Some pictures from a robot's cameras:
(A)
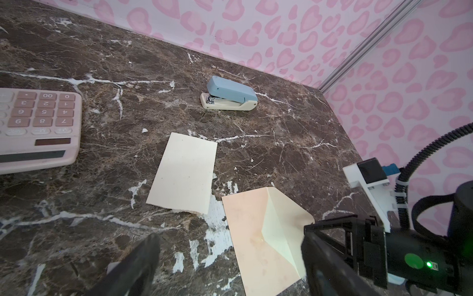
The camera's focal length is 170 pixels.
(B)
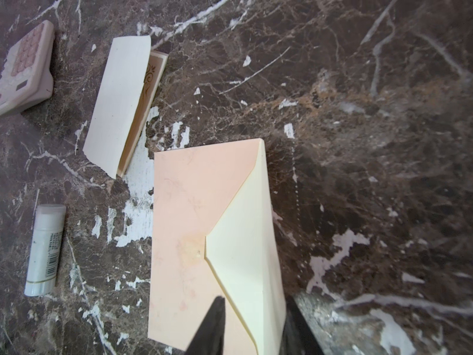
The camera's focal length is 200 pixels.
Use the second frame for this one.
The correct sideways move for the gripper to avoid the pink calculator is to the right.
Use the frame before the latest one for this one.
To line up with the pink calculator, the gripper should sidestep left.
